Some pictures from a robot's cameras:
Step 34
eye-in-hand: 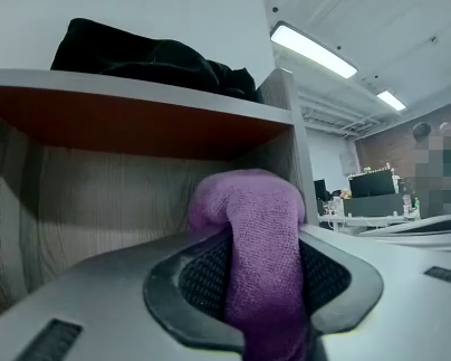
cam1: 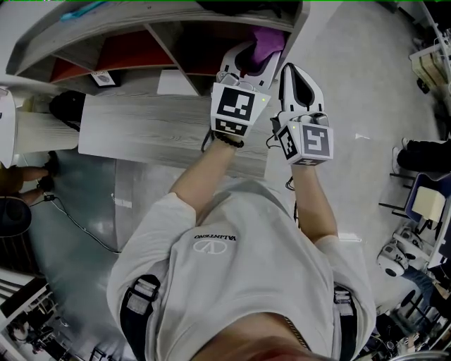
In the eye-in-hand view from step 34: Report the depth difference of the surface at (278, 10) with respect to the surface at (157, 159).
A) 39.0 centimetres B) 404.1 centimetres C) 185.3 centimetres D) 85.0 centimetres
D) 85.0 centimetres
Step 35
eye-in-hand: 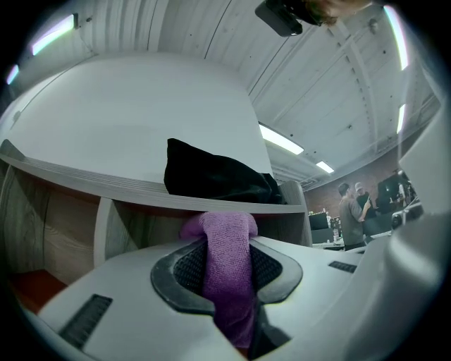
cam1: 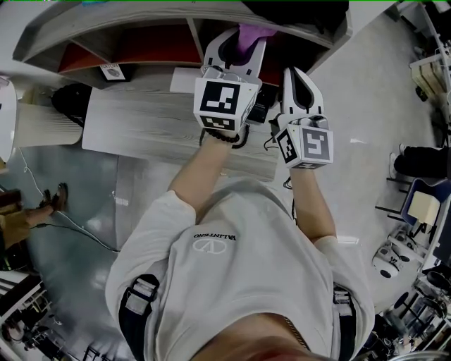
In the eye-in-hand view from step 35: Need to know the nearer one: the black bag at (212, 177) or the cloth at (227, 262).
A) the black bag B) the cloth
B) the cloth
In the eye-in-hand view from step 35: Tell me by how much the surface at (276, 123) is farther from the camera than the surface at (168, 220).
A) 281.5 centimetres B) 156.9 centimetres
B) 156.9 centimetres
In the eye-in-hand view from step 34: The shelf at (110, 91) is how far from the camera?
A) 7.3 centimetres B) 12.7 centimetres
A) 7.3 centimetres
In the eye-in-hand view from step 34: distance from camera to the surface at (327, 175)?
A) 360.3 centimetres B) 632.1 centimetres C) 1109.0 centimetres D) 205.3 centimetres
A) 360.3 centimetres
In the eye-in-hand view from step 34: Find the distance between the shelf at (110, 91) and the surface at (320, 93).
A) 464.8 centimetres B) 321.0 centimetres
B) 321.0 centimetres
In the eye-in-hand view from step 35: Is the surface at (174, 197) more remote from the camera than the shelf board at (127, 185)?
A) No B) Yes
A) No
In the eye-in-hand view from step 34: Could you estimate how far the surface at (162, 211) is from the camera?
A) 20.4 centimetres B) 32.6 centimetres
A) 20.4 centimetres
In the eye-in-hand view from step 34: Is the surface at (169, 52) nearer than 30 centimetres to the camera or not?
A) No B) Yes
B) Yes
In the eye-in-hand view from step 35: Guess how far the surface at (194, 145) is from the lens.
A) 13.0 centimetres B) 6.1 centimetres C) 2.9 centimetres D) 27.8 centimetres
D) 27.8 centimetres
